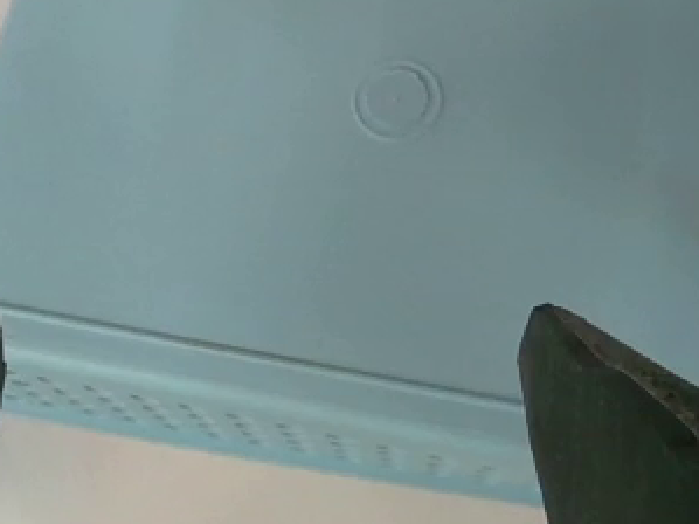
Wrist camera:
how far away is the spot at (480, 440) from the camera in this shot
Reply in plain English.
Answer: It's 9.8 in away.
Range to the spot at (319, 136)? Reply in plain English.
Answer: About 11.2 in from the camera.
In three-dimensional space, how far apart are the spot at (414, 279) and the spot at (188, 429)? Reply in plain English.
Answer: ~3.6 in
